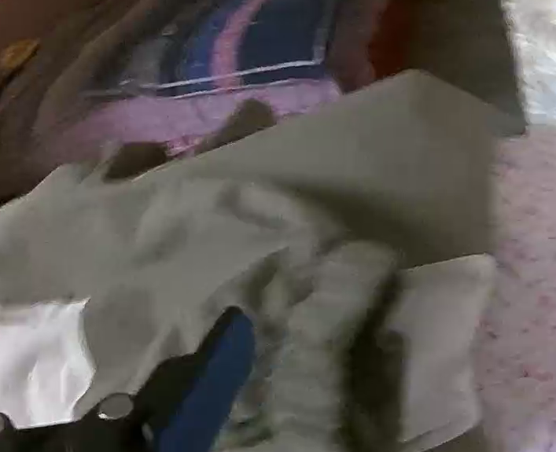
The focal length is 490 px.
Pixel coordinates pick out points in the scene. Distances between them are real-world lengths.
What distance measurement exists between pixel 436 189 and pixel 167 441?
17.3 cm

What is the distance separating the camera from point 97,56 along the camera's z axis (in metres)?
1.737

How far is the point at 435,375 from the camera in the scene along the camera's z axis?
0.163m

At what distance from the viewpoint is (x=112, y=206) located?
1.101 ft

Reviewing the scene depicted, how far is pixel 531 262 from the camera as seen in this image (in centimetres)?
21.0

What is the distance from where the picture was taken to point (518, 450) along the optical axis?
160 millimetres

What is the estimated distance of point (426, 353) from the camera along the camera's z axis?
169 millimetres

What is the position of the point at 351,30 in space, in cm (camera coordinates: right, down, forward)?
(17.8, -51.6, 119.7)

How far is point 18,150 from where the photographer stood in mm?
1822

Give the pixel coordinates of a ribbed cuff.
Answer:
(322, 361)

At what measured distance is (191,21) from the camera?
143.6 centimetres

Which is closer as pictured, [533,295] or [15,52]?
[533,295]

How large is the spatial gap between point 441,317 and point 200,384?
11.7 cm

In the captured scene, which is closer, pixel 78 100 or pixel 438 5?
pixel 78 100

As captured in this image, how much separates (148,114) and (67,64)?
2.743ft

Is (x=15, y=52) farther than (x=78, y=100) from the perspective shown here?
Yes

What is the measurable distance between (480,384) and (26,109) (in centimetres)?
214.6

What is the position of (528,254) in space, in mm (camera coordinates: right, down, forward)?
(121, 16, 214)
